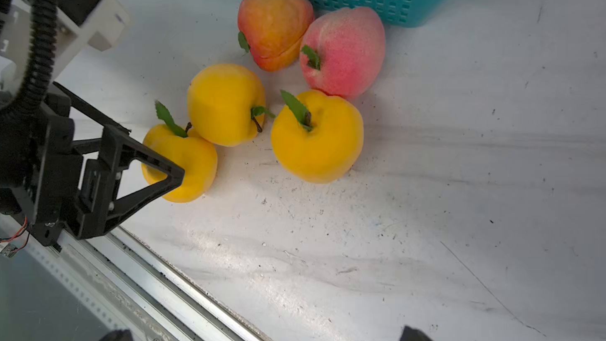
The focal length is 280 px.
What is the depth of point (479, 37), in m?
0.256
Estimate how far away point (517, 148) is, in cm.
24.0
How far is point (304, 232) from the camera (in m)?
0.287
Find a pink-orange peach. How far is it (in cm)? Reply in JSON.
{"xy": [276, 12], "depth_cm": 25.1}
